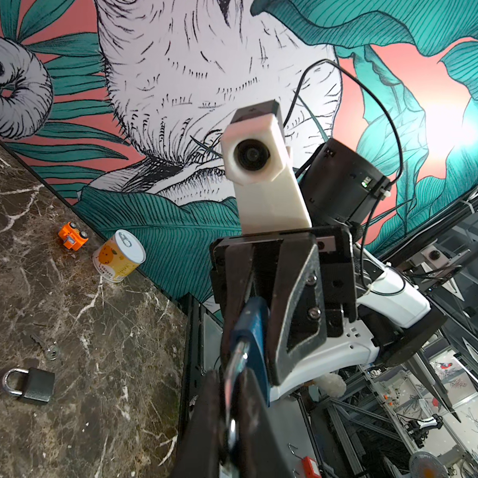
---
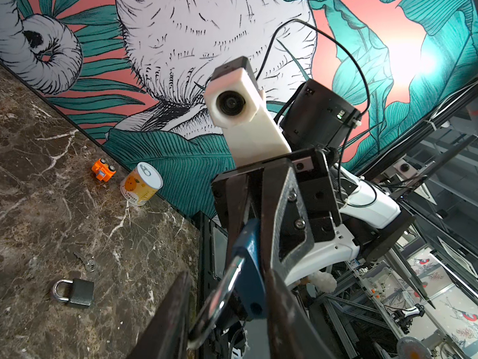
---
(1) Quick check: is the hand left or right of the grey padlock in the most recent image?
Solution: Right.
